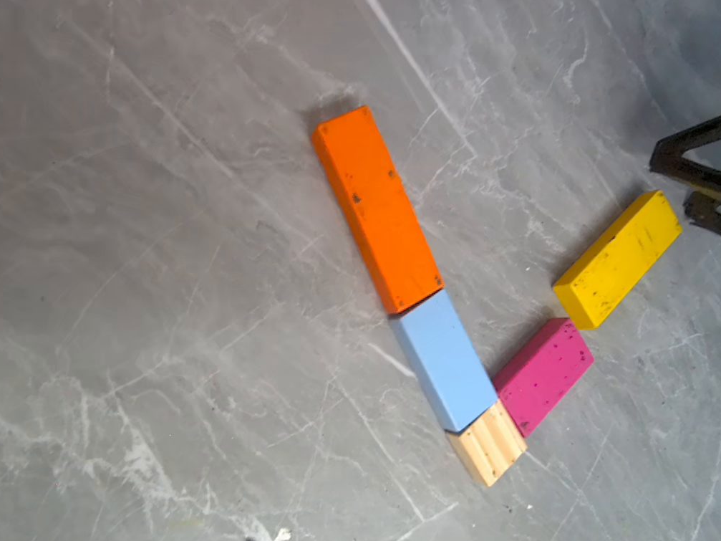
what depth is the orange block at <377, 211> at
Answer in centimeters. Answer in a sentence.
The camera sees the orange block at <377, 211> at a depth of 22.8 centimeters.

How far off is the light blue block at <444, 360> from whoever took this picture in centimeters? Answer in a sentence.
Seen from the camera, the light blue block at <444, 360> lies at a depth of 23.0 centimeters.

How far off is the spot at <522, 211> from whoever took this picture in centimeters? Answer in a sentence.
From the look of it, the spot at <522, 211> is 27.6 centimeters from the camera.

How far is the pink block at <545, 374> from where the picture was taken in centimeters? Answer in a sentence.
The depth of the pink block at <545, 374> is 25.0 centimeters.

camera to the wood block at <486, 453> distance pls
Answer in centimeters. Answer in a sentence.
From the look of it, the wood block at <486, 453> is 23.2 centimeters from the camera.

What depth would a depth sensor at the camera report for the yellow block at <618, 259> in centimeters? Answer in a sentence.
The estimated depth of the yellow block at <618, 259> from the camera is 27.7 centimeters.

